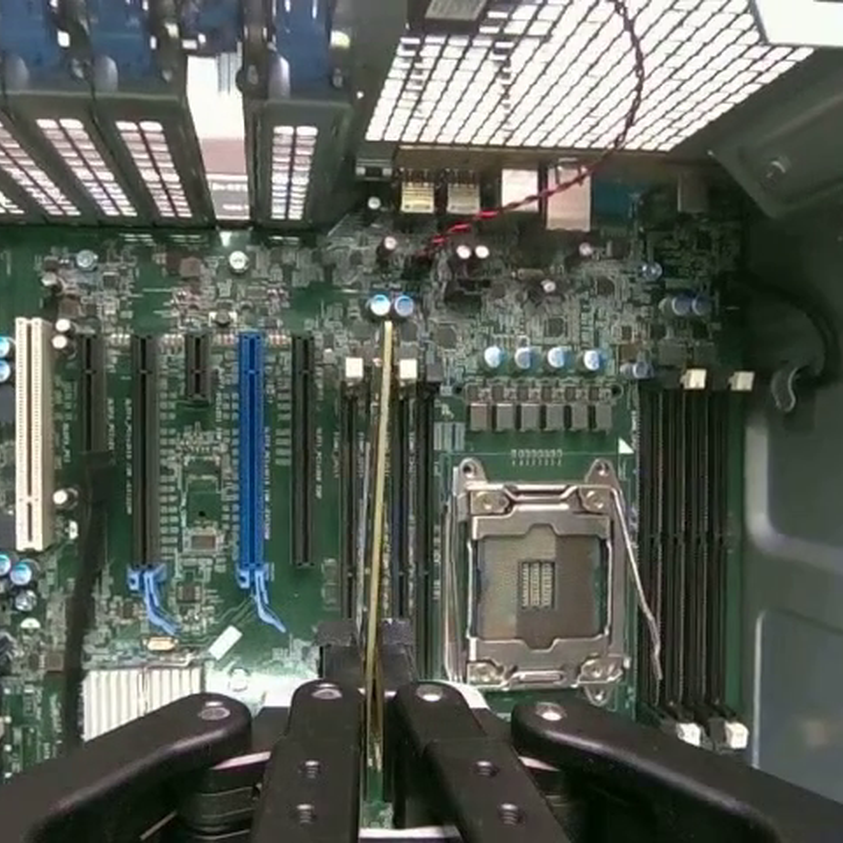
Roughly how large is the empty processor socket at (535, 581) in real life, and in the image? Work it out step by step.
Actual size ≈ 8.3 cm
Opposite edges: (535, 483), (535, 687)
Apparent size = 687 - 483 = 204 px
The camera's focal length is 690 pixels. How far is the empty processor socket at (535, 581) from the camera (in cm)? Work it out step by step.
Depth = focal length * actual size / apparent size = 690 * 8.3 / 204 = 28.1 cm
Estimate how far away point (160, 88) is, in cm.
16.4
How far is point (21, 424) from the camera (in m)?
0.25
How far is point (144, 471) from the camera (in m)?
0.26
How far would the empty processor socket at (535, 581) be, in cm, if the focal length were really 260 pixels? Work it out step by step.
Depth = focal length * actual size / apparent size = 260 * 8.3 / 204 = 10.6 cm
